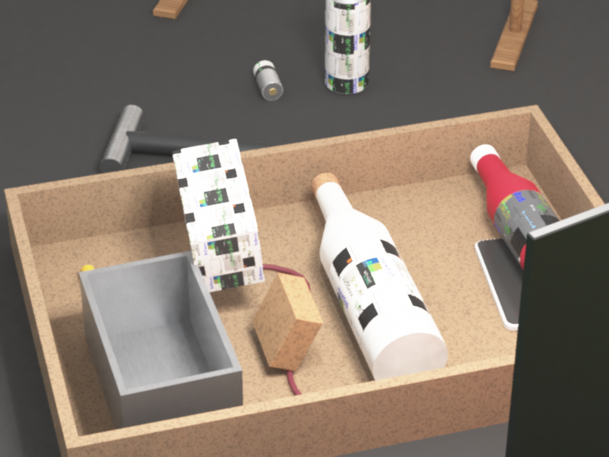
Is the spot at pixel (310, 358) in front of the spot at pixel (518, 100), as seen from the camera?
yes
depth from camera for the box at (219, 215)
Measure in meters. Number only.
1.76
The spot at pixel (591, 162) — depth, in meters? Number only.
2.05
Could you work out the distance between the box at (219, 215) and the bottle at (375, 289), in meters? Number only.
0.17
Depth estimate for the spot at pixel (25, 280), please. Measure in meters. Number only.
1.78
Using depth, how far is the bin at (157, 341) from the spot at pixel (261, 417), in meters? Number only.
0.21
